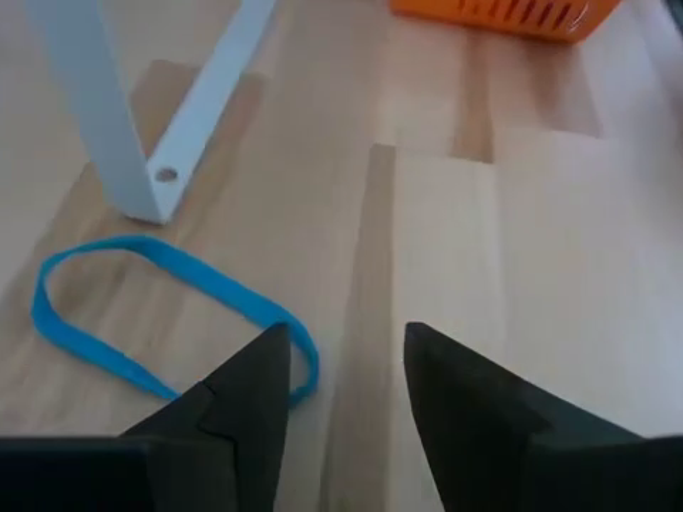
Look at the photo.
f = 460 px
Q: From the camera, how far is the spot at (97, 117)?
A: The depth is 10.0 centimeters.
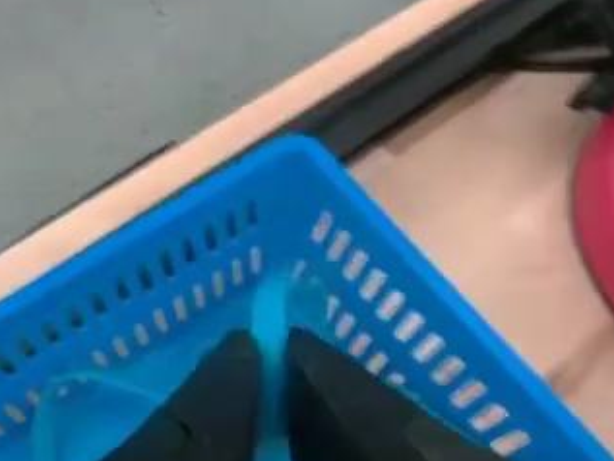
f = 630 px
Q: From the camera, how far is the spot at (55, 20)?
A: The depth is 134.3 centimeters.
